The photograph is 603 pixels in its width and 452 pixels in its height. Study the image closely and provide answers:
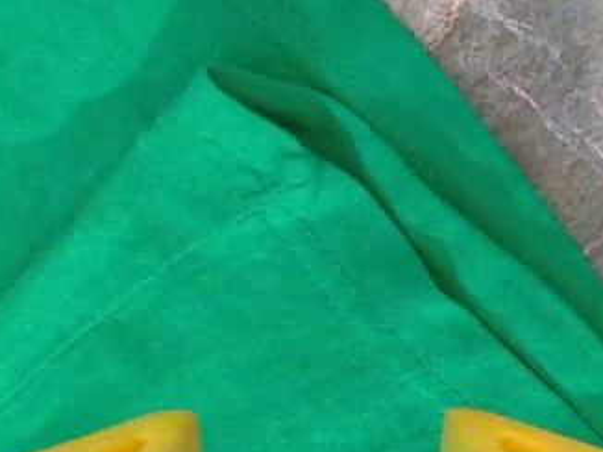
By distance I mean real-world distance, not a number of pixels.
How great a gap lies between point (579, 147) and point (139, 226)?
0.09m

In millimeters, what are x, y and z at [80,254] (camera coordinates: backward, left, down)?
(-161, 49, 6)

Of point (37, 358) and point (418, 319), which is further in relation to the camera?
point (37, 358)

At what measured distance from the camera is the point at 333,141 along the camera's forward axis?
141mm

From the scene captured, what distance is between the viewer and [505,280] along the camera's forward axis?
137 millimetres

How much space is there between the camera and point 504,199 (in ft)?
0.45

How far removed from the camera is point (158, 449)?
80 mm

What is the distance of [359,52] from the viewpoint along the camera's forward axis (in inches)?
5.40

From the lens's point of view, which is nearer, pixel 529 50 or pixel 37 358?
pixel 529 50

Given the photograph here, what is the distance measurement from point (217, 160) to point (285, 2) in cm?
3.4

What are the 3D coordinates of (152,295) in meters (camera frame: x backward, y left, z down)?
(-0.159, 0.032, 0.015)

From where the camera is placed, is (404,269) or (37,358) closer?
(404,269)

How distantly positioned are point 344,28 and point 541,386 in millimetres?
78

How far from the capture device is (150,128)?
15.2 cm

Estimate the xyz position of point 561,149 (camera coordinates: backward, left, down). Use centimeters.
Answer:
(-13.2, -4.8, -1.4)

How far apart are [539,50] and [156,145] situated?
0.08 m

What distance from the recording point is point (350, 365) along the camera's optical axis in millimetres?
151

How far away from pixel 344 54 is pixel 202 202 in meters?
0.04

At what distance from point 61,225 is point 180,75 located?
0.147ft

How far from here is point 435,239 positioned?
13.9cm

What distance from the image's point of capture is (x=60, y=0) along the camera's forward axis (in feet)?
0.50
